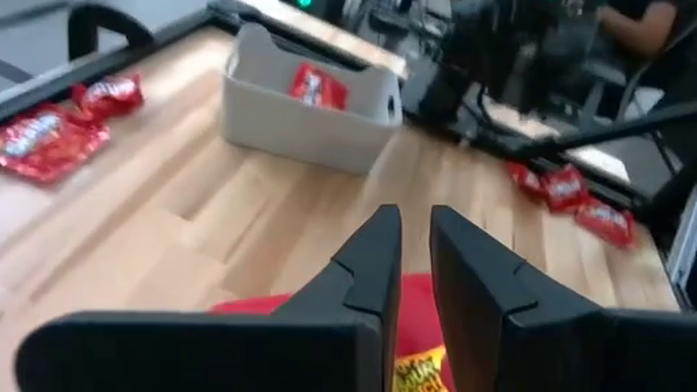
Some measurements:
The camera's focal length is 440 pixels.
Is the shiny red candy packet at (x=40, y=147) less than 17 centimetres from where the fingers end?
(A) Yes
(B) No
B
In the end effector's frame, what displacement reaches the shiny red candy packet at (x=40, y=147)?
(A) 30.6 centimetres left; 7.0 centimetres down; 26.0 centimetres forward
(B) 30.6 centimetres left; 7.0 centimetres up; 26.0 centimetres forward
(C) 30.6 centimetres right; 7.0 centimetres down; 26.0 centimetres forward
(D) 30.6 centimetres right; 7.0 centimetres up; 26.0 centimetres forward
A
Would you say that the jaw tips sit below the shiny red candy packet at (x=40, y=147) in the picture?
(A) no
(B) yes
B
